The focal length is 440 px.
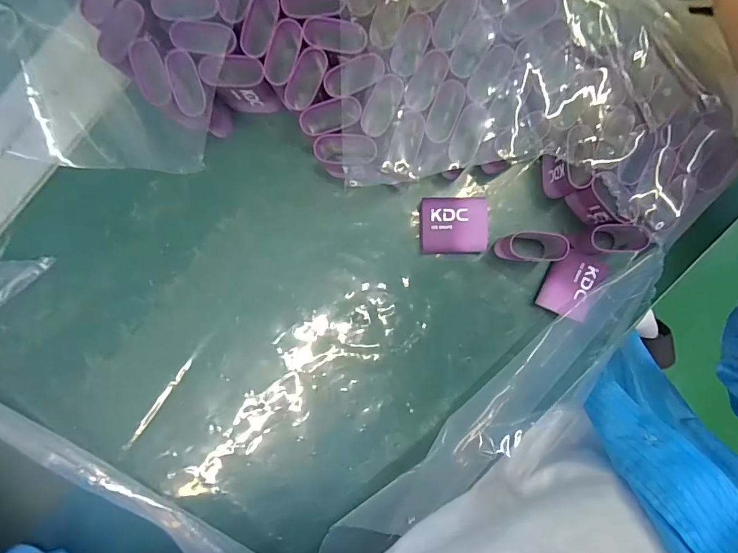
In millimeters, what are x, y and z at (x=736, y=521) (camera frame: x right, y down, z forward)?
(166, 110, 172)

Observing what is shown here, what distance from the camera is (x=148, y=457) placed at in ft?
1.013

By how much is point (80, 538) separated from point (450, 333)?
29.1cm

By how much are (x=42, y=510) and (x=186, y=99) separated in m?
0.285

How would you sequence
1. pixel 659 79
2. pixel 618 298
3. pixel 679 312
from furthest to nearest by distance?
pixel 679 312 > pixel 618 298 > pixel 659 79

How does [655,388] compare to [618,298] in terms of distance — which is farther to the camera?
[655,388]

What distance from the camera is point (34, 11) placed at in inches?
11.82

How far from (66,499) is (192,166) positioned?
9.17 inches

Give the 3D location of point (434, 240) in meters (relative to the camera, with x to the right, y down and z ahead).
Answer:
(0.044, -0.021, 0.279)

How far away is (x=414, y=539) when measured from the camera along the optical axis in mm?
238

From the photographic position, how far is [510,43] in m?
0.247

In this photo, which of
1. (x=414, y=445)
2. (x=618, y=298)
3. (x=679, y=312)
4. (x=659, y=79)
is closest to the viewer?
(x=659, y=79)

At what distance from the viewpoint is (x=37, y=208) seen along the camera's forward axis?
312 millimetres

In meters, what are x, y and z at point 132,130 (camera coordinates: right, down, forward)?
(-0.134, -0.082, 0.279)

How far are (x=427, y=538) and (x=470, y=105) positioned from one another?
0.809ft

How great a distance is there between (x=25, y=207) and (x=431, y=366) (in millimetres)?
283

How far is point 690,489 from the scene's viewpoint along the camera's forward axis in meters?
0.187

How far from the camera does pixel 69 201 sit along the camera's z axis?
31.4 centimetres

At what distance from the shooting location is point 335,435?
307mm

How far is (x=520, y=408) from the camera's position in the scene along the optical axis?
0.919ft

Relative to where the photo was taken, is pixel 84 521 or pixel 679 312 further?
pixel 679 312

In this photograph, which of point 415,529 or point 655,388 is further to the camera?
point 655,388

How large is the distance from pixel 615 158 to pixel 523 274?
89 millimetres
